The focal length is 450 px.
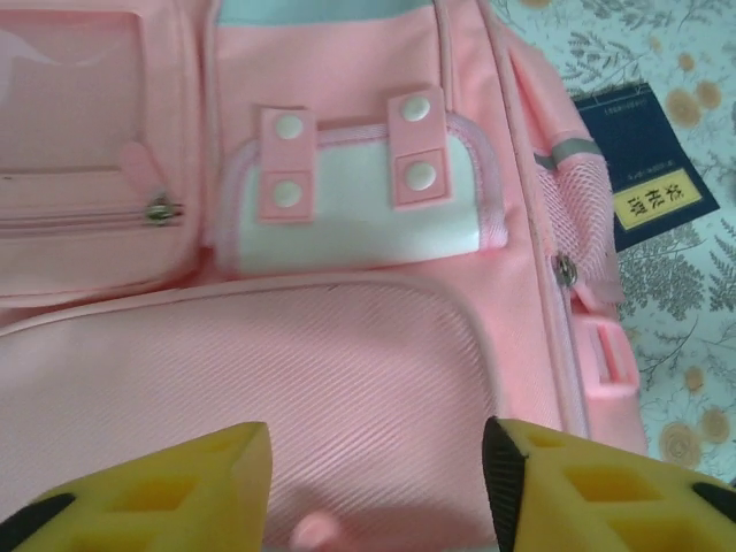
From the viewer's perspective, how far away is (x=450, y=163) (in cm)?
18.9

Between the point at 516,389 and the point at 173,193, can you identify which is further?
the point at 173,193

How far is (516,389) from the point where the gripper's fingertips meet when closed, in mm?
92

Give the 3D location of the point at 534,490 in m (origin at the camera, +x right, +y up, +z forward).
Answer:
(0.025, -0.033, 0.068)

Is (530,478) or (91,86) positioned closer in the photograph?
(530,478)

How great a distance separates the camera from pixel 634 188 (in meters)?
0.373

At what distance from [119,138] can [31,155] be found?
37 millimetres

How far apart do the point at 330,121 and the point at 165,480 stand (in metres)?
0.169

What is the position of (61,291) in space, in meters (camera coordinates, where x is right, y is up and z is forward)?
(-0.135, -0.006, 0.193)

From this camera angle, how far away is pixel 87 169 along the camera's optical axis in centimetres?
20.8

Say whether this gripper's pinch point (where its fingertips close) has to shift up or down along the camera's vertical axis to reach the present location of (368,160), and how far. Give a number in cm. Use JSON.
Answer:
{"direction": "up", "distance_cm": 8.5}

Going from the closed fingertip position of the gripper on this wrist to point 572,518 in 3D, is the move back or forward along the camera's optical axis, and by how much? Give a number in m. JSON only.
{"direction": "back", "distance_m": 0.037}

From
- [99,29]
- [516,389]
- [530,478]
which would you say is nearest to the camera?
[530,478]

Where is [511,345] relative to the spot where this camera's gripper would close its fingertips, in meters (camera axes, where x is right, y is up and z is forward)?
(0.052, 0.008, 0.078)

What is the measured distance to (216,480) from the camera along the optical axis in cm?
6.7

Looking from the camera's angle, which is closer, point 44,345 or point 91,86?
point 44,345

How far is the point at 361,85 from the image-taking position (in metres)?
0.211

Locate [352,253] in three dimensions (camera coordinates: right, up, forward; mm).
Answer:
(-8, 10, 191)

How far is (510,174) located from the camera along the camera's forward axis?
0.198m

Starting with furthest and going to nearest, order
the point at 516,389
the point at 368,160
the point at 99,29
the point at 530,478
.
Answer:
the point at 99,29
the point at 368,160
the point at 516,389
the point at 530,478

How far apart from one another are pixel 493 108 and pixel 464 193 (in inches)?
2.25

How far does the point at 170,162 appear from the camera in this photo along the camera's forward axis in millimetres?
216

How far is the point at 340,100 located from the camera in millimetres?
212

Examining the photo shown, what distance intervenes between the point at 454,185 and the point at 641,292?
260mm

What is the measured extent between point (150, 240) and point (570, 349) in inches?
7.44

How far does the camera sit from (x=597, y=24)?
0.413 meters

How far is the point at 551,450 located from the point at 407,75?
0.182m
